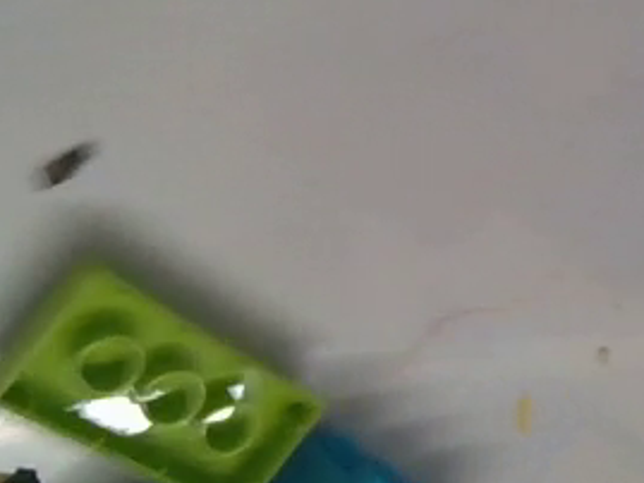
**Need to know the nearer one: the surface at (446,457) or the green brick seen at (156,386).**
The green brick seen at (156,386)

